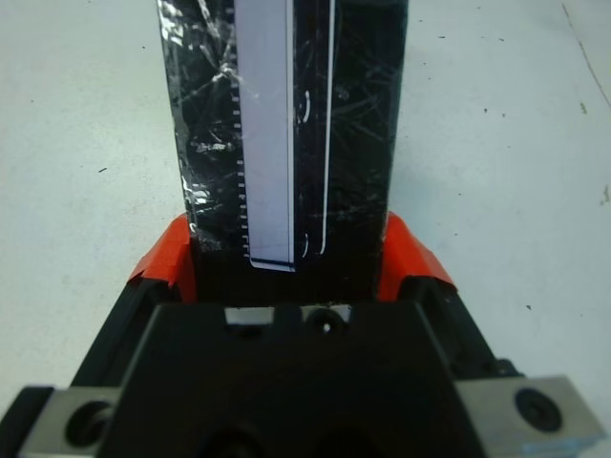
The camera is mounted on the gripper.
Please report the distance between the lens and the point at (476, 72).
A: 52mm
B: 145mm
C: 87mm
D: 243mm
=> B
Which is nearest the camera out of the point at (286, 59) and the point at (463, 108)?
A: the point at (286, 59)
B: the point at (463, 108)
=> A
What's the camera's distance to the point at (435, 117)?
A: 137mm
B: 33mm
C: 67mm
=> A
dist the point at (286, 59) to the point at (463, 108)?
A: 51mm
B: 233mm
C: 500mm
D: 109mm
=> D
What is the Euclidean distance between the point at (500, 179) and the point at (213, 203)?
A: 207mm
B: 131mm
C: 83mm
=> B
